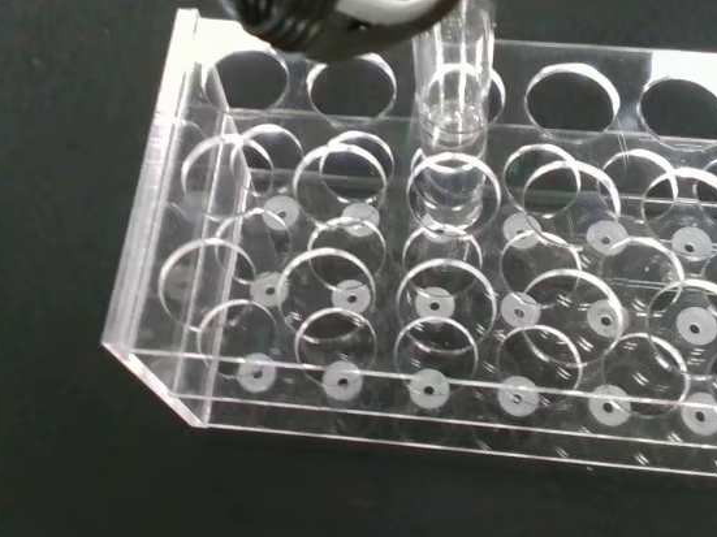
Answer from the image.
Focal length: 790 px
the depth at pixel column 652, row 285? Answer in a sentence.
The distance between the lens and pixel column 652, row 285 is 23.2 cm.
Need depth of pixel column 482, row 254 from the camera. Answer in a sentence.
Pixel column 482, row 254 is at a depth of 23.7 cm.
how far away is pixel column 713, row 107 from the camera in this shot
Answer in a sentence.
The z-distance from the camera to pixel column 713, row 107 is 25.6 cm.
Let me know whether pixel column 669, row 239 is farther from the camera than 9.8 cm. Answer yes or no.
yes
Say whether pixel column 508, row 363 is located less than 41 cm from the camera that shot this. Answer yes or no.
yes
